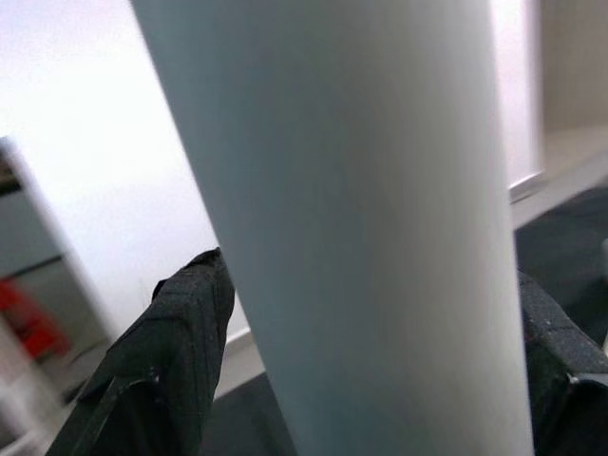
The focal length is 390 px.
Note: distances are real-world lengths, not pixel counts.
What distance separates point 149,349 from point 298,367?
0.025 metres

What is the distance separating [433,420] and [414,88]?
0.049 meters

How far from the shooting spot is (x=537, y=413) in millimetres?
64

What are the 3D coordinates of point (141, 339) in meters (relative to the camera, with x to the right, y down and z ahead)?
(-0.028, 0.020, 0.066)

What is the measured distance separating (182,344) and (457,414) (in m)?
0.046

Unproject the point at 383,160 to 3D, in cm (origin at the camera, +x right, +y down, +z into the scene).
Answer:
(1.1, -0.9, 5.4)

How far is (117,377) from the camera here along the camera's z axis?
0.198 feet

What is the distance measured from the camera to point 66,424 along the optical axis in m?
0.057

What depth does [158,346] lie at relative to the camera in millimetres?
65

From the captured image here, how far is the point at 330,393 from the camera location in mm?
60

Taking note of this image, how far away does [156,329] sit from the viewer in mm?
68

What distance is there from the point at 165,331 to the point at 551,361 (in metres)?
0.065

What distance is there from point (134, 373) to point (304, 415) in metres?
0.029

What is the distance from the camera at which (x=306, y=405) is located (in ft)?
0.208

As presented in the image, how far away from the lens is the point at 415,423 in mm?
59

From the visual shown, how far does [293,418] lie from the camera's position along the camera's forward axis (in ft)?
0.220

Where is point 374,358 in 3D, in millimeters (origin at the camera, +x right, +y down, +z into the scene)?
(10, 20, 56)
